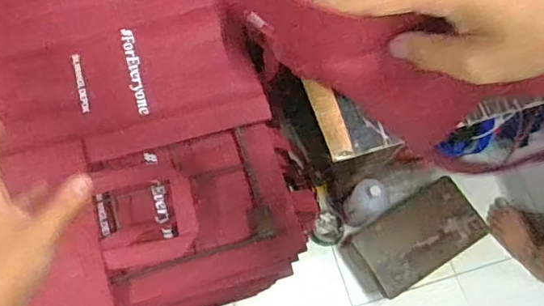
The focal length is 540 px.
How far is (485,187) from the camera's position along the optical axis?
157.4 cm

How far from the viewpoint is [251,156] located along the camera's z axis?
0.77 m

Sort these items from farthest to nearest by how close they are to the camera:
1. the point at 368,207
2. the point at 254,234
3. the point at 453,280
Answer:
the point at 453,280 > the point at 368,207 > the point at 254,234

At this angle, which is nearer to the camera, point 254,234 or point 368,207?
point 254,234

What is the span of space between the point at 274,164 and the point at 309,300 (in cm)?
81.6

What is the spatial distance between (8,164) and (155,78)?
0.24 m

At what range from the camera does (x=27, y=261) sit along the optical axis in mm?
400

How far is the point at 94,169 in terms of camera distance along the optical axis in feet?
2.45

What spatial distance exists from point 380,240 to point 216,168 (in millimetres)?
754

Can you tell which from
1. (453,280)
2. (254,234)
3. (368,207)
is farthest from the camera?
(453,280)

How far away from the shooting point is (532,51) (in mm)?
266

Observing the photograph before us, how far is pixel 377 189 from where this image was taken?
136.3 centimetres

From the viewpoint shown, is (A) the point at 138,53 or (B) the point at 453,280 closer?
(A) the point at 138,53

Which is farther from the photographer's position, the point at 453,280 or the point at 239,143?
the point at 453,280

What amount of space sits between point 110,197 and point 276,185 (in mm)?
234

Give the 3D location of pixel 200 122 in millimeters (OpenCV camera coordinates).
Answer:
(-106, -45, 781)

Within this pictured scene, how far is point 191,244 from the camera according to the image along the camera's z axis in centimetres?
73.8

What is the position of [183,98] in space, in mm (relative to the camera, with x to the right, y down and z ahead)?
(-132, -81, 785)

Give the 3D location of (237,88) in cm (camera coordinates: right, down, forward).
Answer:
(-5.2, -9.5, 78.8)

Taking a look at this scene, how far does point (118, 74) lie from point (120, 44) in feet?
0.17

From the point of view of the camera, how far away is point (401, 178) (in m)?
1.46

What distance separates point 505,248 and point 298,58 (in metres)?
0.81

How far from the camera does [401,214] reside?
1.44m
